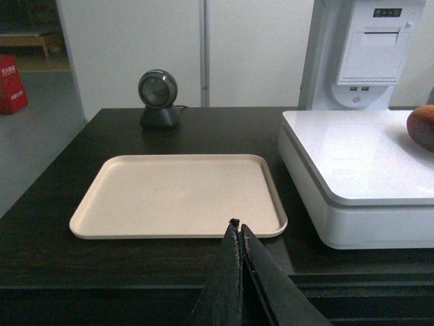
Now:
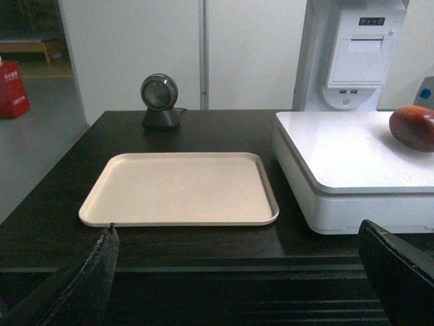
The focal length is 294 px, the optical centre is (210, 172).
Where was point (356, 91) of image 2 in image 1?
[368, 88]
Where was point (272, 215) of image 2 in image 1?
[280, 226]
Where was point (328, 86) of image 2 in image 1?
[338, 83]
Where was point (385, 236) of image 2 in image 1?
on the gripper
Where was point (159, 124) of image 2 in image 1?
[158, 123]
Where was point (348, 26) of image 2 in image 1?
[361, 18]
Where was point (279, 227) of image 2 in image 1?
[288, 239]
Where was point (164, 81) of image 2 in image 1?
[163, 78]
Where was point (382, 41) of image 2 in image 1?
[397, 34]
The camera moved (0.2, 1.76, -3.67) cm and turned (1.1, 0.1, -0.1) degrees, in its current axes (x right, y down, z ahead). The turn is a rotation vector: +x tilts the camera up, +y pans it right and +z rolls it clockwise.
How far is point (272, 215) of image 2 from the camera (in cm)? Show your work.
Match in image 1: (280, 226)
Lens distortion: small
Without the rotation = (280, 226) rotated by (-1.1, -0.1, 0.1) degrees = (280, 232)
Shift in y = 232 - 215 = 17 px
Pixels from centre = 232 - 172 = 60 px
Depth = (focal length * move down - pixels from centre * move ahead) / shift = (294 * 1.76 - 60 * (-3.67)) / 17 = (517.44 - (-220.2)) / 17 = 737.64 / 17 = 43.4 cm
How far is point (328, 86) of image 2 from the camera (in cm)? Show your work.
Match in image 1: (338, 83)
Lens distortion: small
Without the rotation = (338, 83) rotated by (-1.1, -0.1, 0.1) degrees = (337, 89)
Shift in x = 337 - 328 = 9 px, too small to triangulate
Estimated depth ~ 61.0 cm
